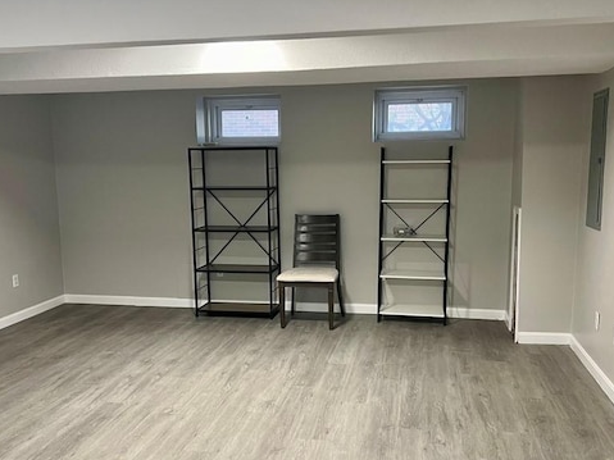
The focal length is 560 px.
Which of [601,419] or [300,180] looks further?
[300,180]

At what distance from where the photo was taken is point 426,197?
5.38 meters

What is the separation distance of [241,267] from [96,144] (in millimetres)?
2007

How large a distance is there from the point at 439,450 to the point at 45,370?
9.42 feet

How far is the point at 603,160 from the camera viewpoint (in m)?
3.86

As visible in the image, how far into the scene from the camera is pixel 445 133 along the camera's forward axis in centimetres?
536

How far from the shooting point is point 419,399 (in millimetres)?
3567

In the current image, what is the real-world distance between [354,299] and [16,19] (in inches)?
153

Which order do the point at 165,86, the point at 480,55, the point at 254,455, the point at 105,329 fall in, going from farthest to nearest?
the point at 105,329, the point at 165,86, the point at 480,55, the point at 254,455

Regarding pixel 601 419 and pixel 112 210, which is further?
pixel 112 210

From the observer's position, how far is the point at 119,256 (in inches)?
234

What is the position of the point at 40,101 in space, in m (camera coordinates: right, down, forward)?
(-2.71, -1.30, 5.67)

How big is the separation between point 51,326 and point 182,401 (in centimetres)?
234

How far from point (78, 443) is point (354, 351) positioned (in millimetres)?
2215

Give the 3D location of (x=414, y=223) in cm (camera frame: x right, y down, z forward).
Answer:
(104, -6, 543)

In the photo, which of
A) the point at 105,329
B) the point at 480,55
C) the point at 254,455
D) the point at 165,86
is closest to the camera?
the point at 254,455

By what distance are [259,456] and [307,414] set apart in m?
0.56

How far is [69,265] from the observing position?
6.05m

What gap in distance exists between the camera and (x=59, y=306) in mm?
5912

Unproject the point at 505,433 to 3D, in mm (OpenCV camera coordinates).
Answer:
(1096, 1125, 3082)

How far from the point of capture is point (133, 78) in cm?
393

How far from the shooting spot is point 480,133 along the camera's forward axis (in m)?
5.22

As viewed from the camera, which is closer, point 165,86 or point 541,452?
point 541,452
